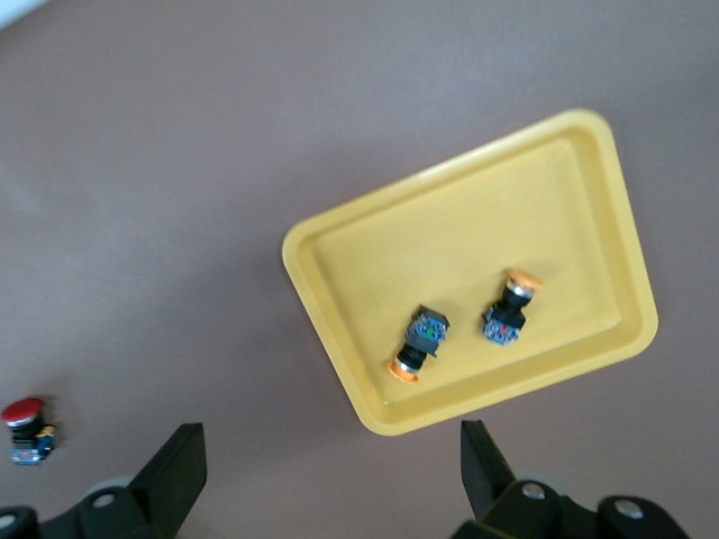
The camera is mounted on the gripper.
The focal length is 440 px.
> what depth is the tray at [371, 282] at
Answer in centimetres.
47.2
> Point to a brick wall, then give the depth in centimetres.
not in this picture
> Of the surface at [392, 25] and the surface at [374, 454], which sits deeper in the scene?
surface at [374, 454]
